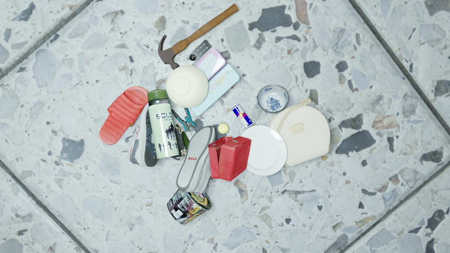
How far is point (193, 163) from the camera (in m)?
1.09
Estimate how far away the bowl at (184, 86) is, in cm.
110.0
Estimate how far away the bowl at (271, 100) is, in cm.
116.7
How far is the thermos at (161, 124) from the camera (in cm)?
109.3
